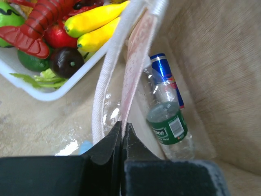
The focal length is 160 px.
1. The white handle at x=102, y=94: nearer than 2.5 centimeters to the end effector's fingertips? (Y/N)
N.
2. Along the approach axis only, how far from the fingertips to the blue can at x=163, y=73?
Approx. 7.1 inches.
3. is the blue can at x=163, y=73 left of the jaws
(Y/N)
N.
